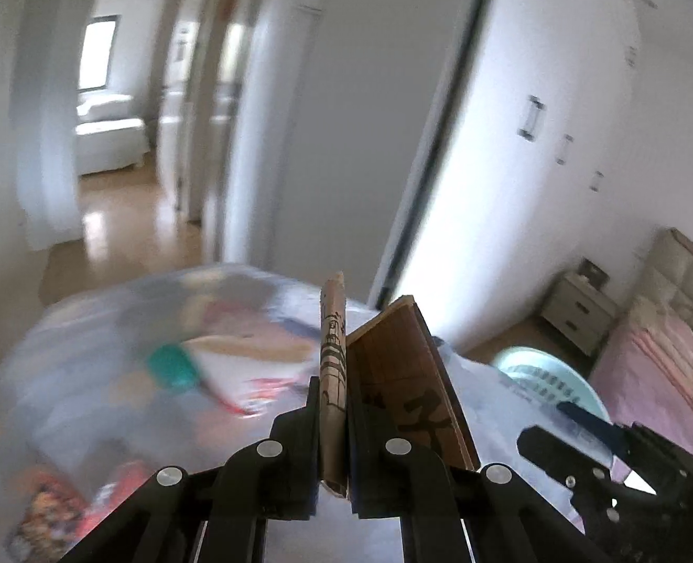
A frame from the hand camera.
So how far away from us is point (347, 185) in this picture? I need it in feet. Just the number.
2.6

Can you tell how far point (561, 242) is from the camera? I need it in feet. Just the number.
5.0

Give me the range from the camera to point (128, 219). I need it in feet. Just the number.
6.5

Depth reading at point (169, 197)? I need it in feet. Just the number.
7.9

